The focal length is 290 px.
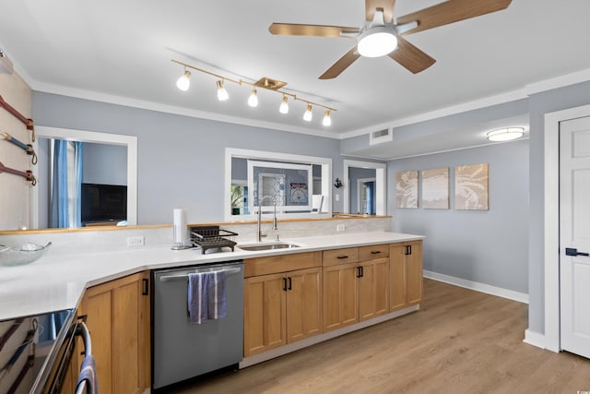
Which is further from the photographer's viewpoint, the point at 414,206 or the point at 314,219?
the point at 414,206

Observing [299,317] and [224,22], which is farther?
[299,317]

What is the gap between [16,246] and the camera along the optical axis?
2027mm

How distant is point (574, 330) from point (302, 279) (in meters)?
2.40

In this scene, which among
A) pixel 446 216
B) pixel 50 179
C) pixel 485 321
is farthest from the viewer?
pixel 446 216

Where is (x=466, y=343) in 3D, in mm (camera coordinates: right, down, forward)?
(1625, 1386, 2740)

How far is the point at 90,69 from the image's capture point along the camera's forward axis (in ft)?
8.25

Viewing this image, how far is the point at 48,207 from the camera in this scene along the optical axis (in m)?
3.94

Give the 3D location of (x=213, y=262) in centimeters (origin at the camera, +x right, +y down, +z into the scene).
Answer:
(-61, 49, 218)

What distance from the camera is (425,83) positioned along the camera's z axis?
2785 millimetres

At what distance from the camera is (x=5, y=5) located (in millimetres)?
1675

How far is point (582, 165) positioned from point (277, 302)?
111 inches

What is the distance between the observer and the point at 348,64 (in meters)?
1.85

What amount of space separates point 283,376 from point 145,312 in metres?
1.14

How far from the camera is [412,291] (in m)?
3.43

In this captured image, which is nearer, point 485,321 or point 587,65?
point 587,65

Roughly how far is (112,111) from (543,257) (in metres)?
4.59

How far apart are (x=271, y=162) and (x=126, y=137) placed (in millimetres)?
2049

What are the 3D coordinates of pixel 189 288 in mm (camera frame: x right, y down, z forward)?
(-739, 639, 2029)

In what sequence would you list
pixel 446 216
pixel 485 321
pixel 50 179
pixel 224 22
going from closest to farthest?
pixel 224 22
pixel 485 321
pixel 50 179
pixel 446 216

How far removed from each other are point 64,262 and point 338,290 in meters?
2.22

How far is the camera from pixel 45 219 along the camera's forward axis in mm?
3844

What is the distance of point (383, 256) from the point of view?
315 centimetres
